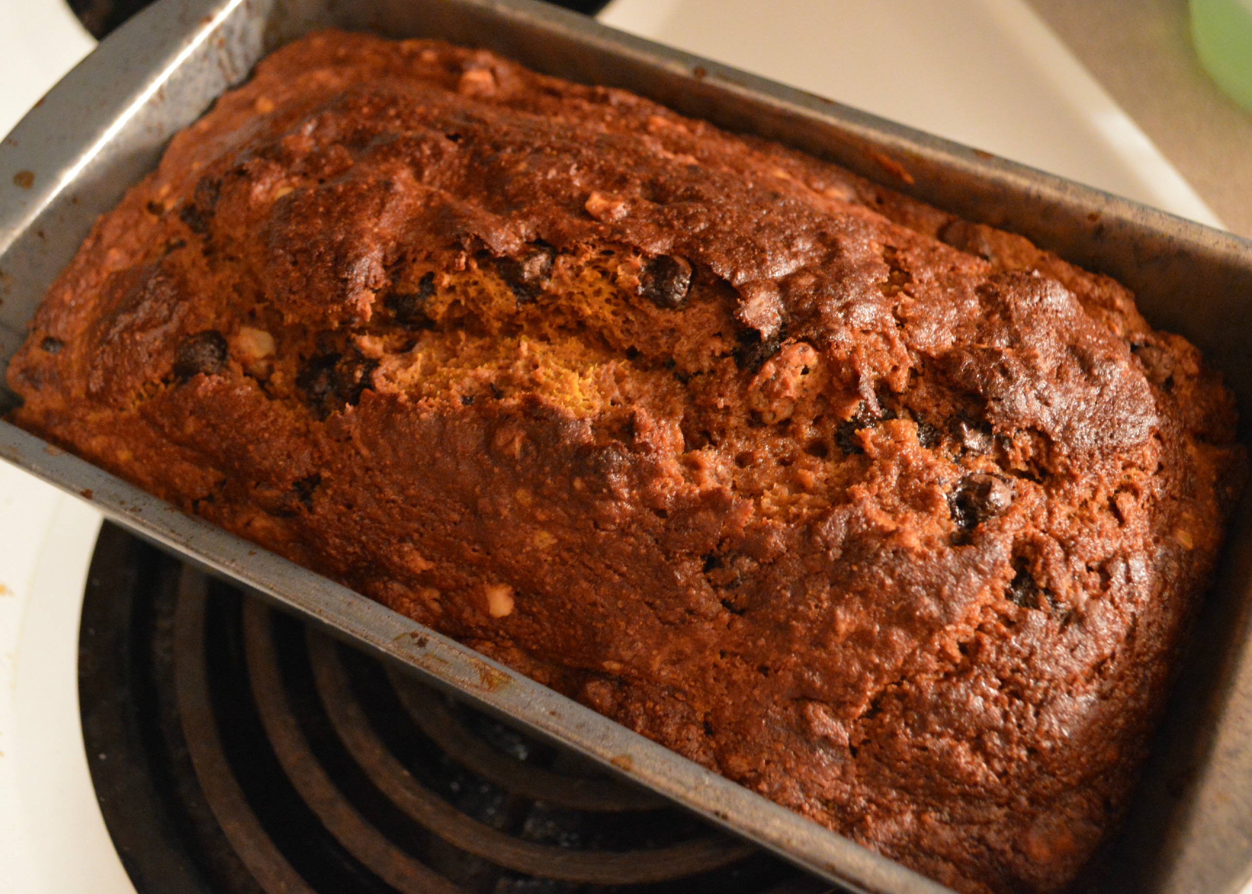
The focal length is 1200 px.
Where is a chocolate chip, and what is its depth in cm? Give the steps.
Location: (333, 381)
Edge pixels: (304, 393), (377, 363)
Apparent span = sqrt((377 - 304)**2 + (393 - 363)**2) = 79 px
True span ~ 1.5 cm
Depth = focal length * true span / apparent span = 1200 * 1.5 / 79 = 22.8 cm
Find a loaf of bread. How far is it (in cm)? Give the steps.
Location: (666, 435)
Edge pixels: (105, 215), (1175, 636)
Apparent span = sqrt((1175 - 105)**2 + (636 - 215)**2) = 1150 px
True span ~ 20.6 cm
Depth = focal length * true span / apparent span = 1200 * 20.6 / 1150 = 21.5 cm
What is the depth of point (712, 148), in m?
0.243
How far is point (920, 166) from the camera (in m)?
0.238
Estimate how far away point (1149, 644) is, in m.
0.205
